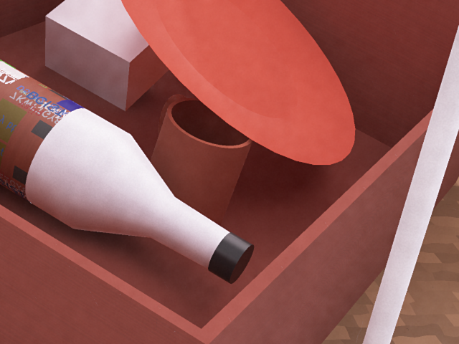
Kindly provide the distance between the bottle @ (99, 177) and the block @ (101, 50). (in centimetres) 20
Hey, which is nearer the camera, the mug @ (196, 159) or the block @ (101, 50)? mug
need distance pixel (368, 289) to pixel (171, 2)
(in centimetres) 27
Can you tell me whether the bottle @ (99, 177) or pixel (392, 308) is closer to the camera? pixel (392, 308)
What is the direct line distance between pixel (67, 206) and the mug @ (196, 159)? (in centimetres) 10
